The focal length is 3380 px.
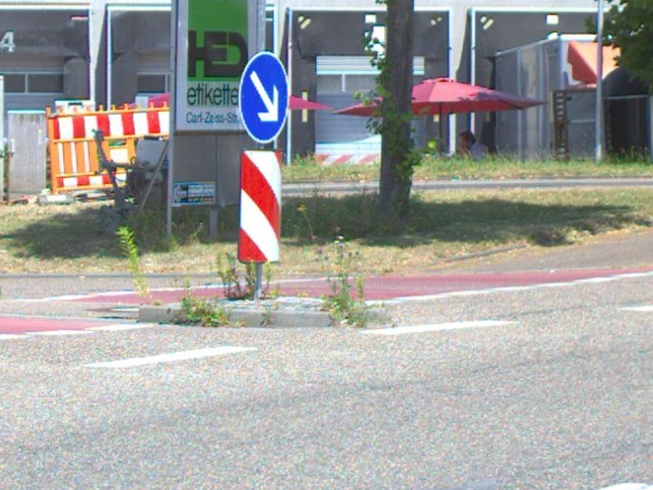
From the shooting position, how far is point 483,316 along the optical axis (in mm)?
22900

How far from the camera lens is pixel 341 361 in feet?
62.9

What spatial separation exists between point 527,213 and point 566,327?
13540mm

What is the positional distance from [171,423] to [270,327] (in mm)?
5908

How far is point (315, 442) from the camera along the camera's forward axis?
15229mm

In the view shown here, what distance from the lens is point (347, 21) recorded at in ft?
230

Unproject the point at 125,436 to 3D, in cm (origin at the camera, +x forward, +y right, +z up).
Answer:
(1527, -90, -86)

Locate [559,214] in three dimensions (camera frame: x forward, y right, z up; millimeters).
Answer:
(34843, 2390, 305)

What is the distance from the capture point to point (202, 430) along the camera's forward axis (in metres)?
15.5

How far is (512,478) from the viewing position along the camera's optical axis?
14.0 meters

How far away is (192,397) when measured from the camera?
17.0m

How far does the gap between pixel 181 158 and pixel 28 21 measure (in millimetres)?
32101

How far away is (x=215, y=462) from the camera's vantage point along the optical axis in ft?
47.3

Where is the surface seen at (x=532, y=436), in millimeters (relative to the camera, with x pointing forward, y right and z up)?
(15652, 950, -874)

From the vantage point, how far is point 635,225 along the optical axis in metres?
34.1
